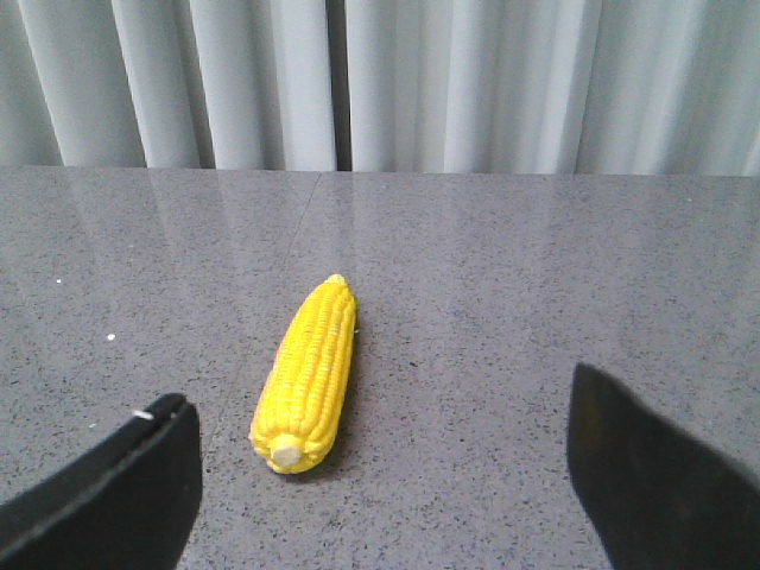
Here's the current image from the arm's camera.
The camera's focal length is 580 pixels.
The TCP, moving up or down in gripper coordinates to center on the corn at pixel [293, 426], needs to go 11.7 cm down.
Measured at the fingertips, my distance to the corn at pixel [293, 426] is 20.8 cm.
